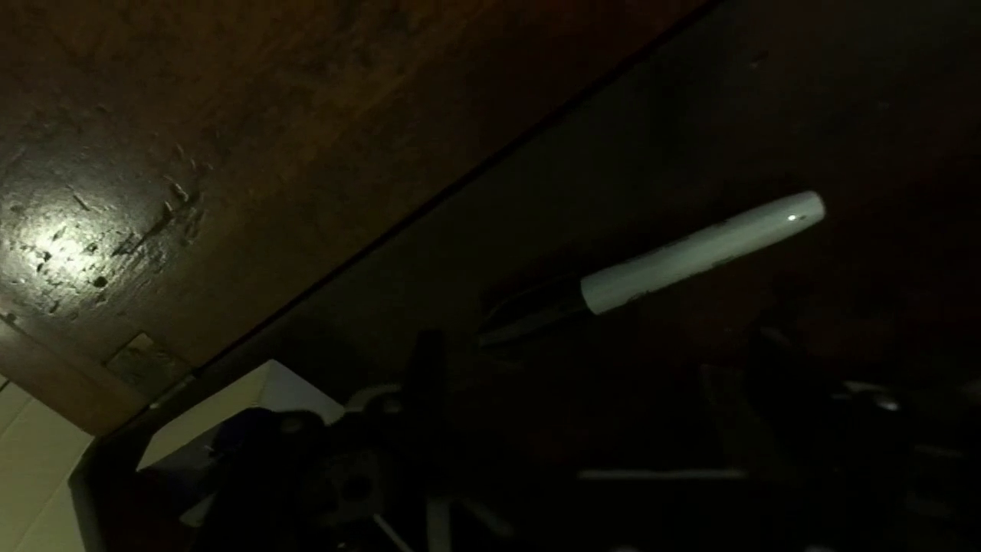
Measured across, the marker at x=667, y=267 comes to 15 mm.
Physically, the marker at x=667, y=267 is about 138 mm in length.
